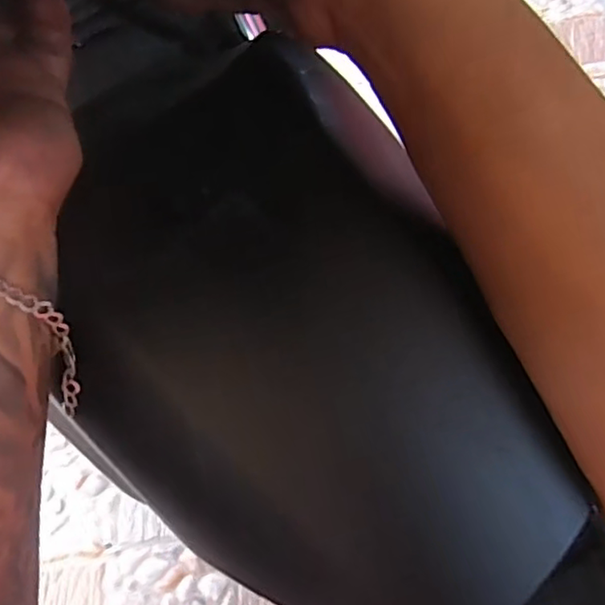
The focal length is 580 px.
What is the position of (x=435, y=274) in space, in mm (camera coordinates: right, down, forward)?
(46, -11, 195)

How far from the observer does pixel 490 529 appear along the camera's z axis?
18.9 cm

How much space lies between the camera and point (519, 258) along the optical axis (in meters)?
0.164

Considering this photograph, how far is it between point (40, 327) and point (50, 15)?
0.118 m

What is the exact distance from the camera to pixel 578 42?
104.1 cm

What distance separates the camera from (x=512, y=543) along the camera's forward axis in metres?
0.185

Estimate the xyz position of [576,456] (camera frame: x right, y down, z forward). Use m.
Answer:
(0.085, 0.046, 0.179)

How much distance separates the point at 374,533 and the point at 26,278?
5.53 inches

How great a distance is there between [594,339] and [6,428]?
171 mm

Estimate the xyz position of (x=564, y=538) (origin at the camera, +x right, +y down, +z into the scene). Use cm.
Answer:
(7.9, 7.0, 17.8)

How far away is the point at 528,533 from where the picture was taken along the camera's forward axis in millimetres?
183

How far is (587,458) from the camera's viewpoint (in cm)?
17.6

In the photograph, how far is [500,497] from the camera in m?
0.189

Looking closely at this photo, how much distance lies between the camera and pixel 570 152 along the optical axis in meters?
0.150

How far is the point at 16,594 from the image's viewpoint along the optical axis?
0.192 meters
